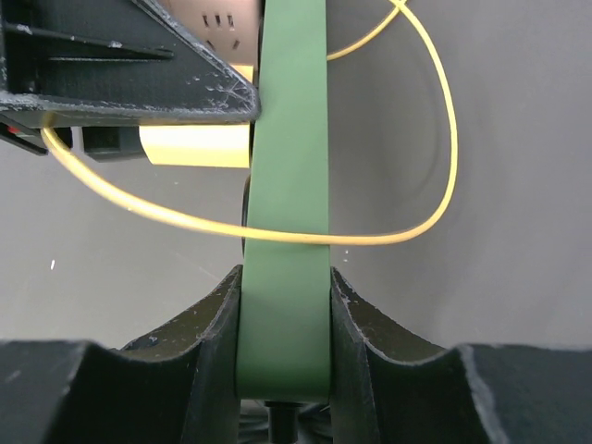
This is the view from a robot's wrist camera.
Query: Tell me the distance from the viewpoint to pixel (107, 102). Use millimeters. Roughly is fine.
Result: In this image, the depth of pixel (107, 102) is roughly 123 mm.
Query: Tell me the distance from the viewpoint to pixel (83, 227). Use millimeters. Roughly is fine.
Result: In this image, the depth of pixel (83, 227) is roughly 290 mm.
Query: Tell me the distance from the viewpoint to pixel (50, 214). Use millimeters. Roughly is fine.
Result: In this image, the depth of pixel (50, 214) is roughly 300 mm.
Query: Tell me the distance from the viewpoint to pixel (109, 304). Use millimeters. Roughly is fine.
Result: In this image, the depth of pixel (109, 304) is roughly 282 mm.
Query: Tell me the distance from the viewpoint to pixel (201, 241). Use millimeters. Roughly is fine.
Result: In this image, the depth of pixel (201, 241) is roughly 260 mm.
